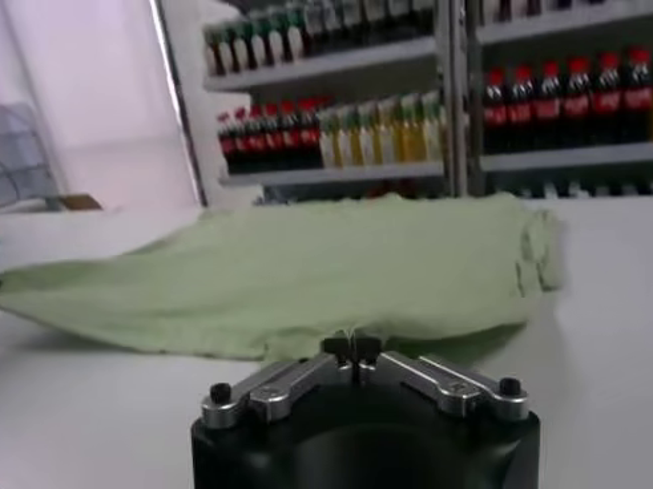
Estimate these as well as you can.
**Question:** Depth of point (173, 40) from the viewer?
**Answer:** 2.34 m

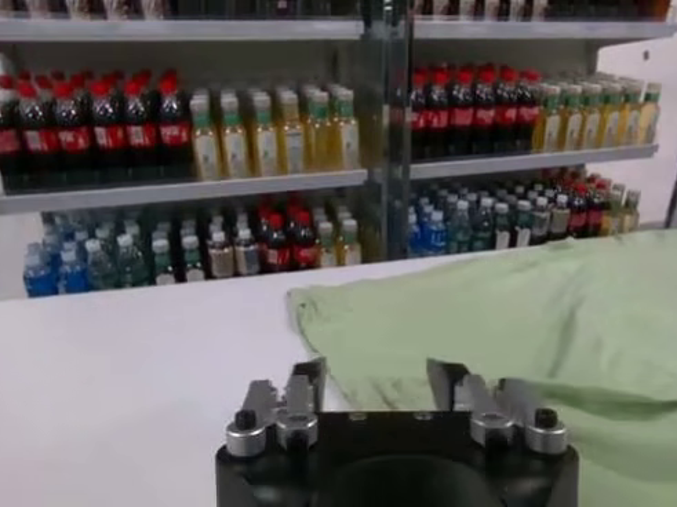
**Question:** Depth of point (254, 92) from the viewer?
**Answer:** 1.19 m

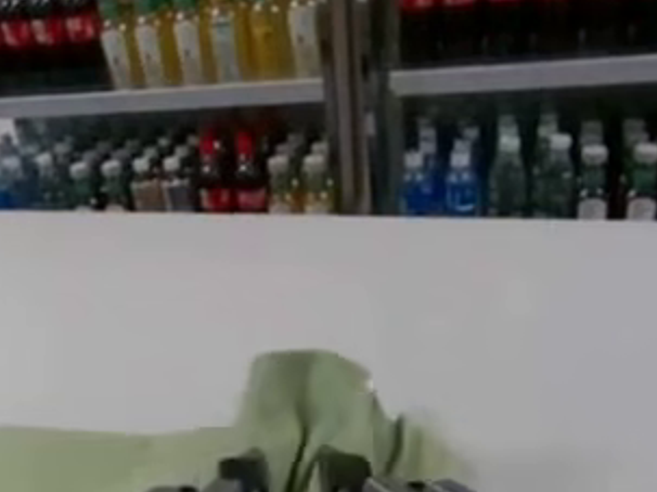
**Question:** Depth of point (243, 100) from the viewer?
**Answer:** 1.31 m

